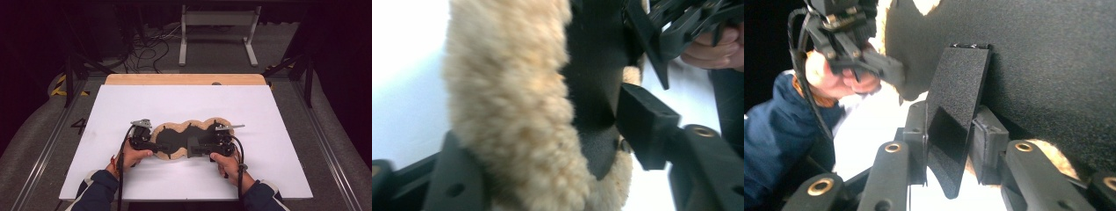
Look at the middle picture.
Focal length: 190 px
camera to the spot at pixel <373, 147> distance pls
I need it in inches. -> 3.2 in
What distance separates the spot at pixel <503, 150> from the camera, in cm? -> 6.5 cm
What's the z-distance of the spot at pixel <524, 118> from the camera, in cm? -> 6.5 cm
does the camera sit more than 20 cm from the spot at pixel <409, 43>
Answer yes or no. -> No
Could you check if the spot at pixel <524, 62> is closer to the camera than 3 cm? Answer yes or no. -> No
